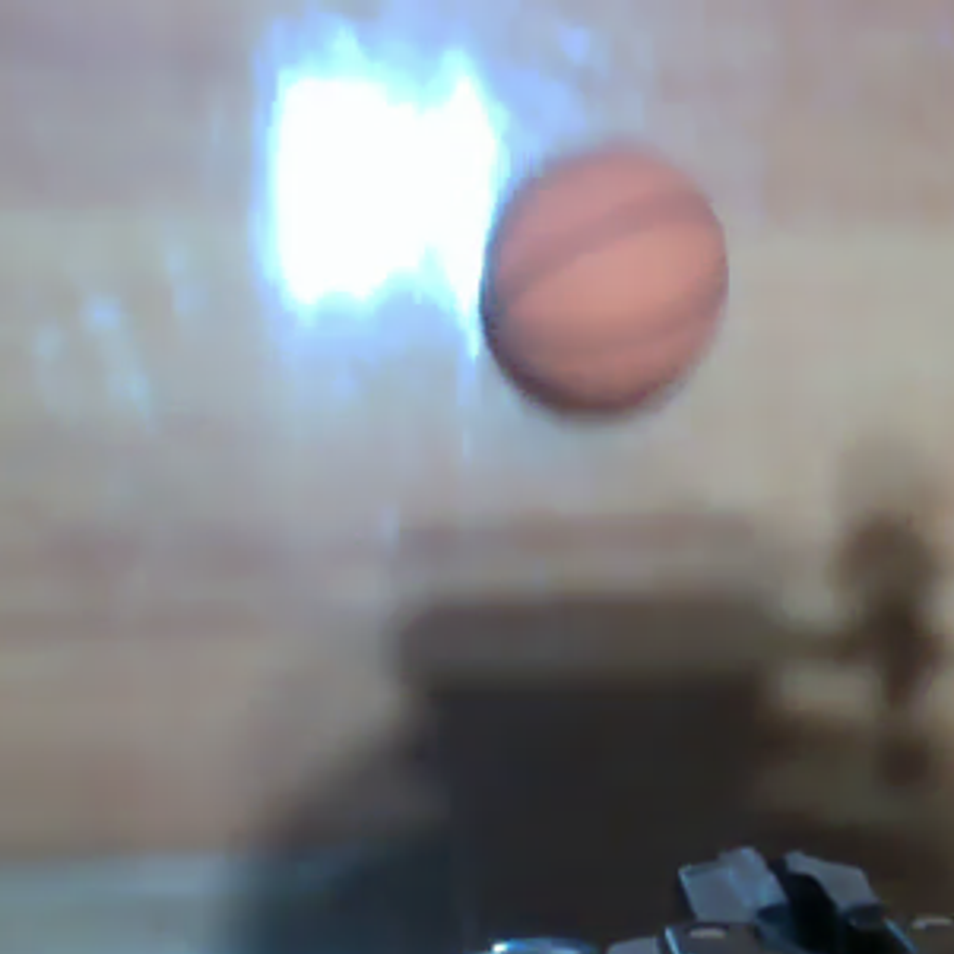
- object width the basketball seen at 603,290: 5.7 cm
- the basketball seen at 603,290 depth: 32.5 cm
